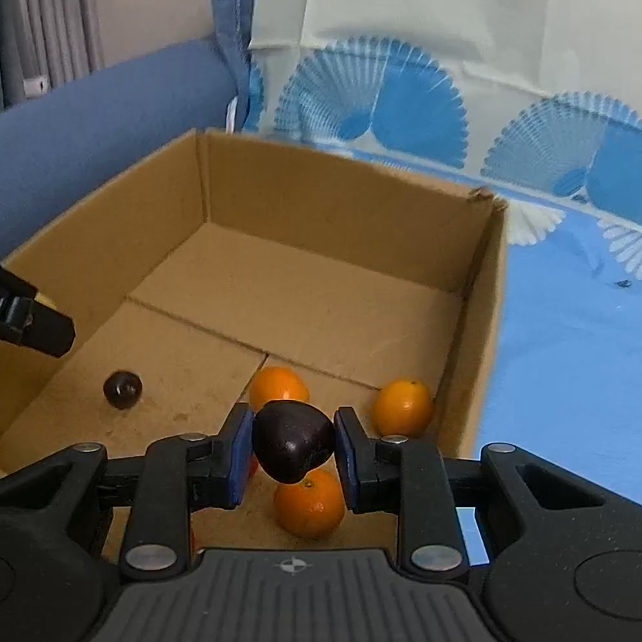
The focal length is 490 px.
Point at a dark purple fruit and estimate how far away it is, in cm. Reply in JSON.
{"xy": [294, 438], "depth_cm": 12.6}
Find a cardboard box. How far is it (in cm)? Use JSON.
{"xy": [226, 258], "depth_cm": 43.8}
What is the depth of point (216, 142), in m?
0.422
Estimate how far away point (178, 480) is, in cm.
8.0
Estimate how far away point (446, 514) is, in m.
0.068
